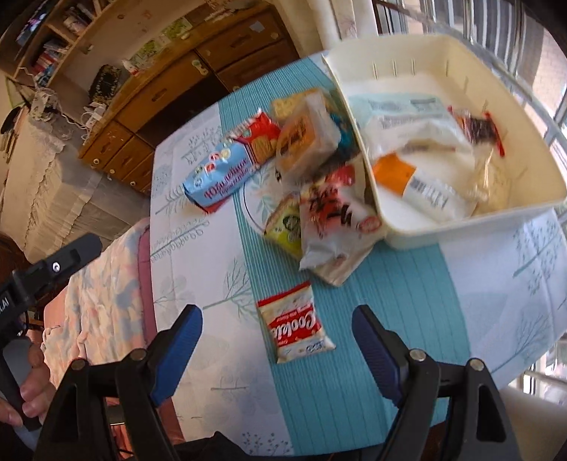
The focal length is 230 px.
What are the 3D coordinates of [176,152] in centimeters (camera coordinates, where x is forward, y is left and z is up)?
(46.1, 23.9, 17.9)

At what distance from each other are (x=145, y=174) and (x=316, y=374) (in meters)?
1.375

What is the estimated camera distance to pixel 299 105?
0.881 ft

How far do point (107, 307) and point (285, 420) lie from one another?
0.725 meters

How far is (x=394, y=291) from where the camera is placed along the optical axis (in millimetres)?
223

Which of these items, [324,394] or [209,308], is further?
[209,308]

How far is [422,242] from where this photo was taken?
0.666 feet

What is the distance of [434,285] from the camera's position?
0.680 feet

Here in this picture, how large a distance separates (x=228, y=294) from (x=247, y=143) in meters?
0.209

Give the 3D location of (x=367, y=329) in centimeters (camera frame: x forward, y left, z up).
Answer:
(9.3, -3.9, -4.5)

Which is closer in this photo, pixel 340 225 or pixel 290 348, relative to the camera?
pixel 340 225

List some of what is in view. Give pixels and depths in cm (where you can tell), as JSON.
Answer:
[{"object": "cookie packet", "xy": [295, 327], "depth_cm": 23.9}, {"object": "bin", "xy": [465, 219]}]

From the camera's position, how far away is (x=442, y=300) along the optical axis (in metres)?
0.199

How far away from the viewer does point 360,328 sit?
103 mm

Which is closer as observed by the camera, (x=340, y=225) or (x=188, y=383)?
(x=340, y=225)

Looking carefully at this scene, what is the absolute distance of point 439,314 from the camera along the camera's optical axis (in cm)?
19.5

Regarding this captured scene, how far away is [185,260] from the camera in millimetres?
348

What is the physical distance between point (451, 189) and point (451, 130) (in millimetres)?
85
